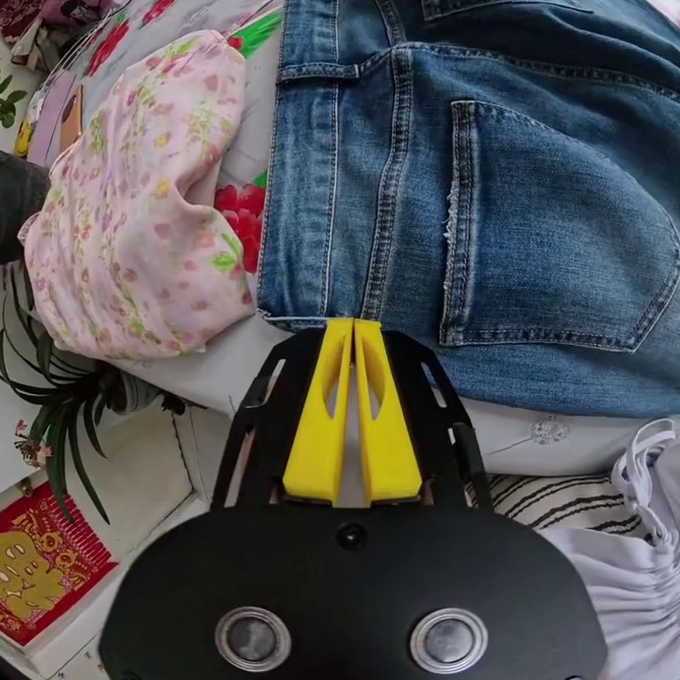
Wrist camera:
depth of the surface at (160,456)
(in cm) 179.0 cm.
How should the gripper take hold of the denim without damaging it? Pinch a thick seam or the folded edge firmly and lift slowly so the fabric doesn't snag or slip.
what depth is the surface at (425,556) at
(in cm) 4.4 cm.
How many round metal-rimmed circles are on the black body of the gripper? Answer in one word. Two
What's the camera depth reading for the pink floral garment at (143,206) in cm? 16.5 cm.
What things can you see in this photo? There are blue jeans, a pink floral cloth, a white gathered garment, a striped fabric, a plant with long narrow leaves, a red and gold packet-like item, and a black gripper with yellow fingers.
Which has more distance from the camera: the surface at (200,109) or the surface at (192,488)? The surface at (192,488).
